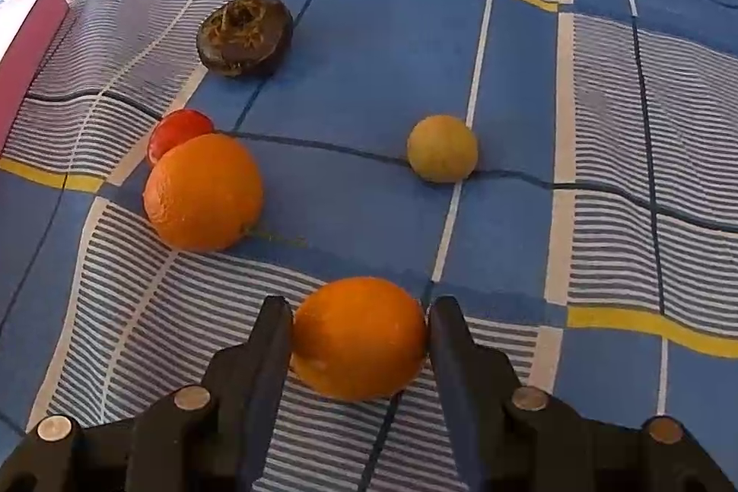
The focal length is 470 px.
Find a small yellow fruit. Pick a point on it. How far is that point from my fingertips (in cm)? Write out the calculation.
Where the fingertips would meet: pixel (363, 313), depth ~ 12.9 cm
Small yellow fruit: pixel (443, 150), depth ~ 15.7 cm
Ahead = object depth - fingertip depth = 15.7 - 12.9 = 2.8 cm
Right of the fingertips ~ 2.7 cm
Down from the fingertips ~ -4.8 cm
Straight-line distance = sqrt(ahead**2 + right**2 + down**2) = sqrt(2.8**2 + 2.7**2 + (-4.8)**2) = 6.2 cm
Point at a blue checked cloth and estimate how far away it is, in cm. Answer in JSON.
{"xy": [717, 211], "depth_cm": 14.1}
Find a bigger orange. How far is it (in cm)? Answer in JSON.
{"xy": [358, 331], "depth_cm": 11.2}
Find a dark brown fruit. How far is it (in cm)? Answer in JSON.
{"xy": [244, 36], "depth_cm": 19.7}
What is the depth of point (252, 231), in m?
0.17
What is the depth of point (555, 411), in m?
0.07
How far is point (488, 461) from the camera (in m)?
0.07
